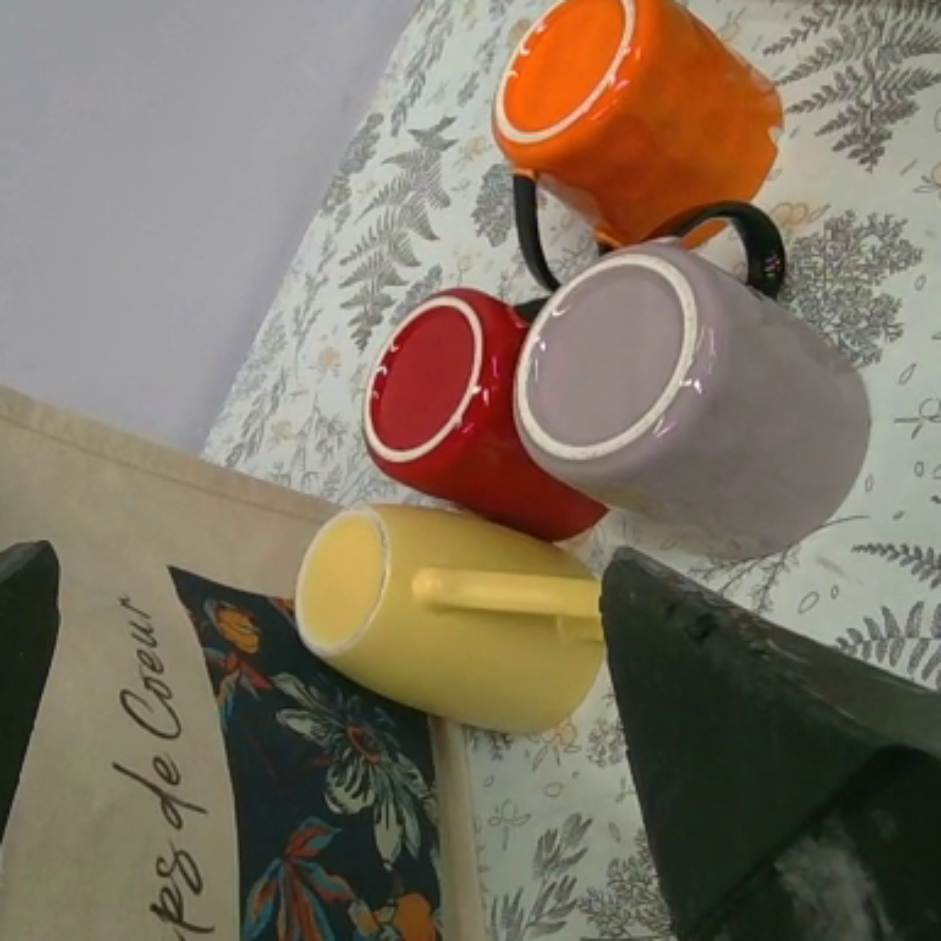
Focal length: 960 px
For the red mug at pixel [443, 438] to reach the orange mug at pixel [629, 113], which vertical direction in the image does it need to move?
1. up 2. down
1
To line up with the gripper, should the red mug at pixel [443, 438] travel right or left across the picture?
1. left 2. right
1
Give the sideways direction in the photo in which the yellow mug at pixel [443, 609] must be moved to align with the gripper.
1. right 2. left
2
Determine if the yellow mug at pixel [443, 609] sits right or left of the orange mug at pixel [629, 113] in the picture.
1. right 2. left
2
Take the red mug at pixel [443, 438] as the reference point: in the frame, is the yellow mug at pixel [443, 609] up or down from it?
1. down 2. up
1
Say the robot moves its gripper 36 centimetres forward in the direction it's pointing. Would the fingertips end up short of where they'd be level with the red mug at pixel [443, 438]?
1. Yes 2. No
2
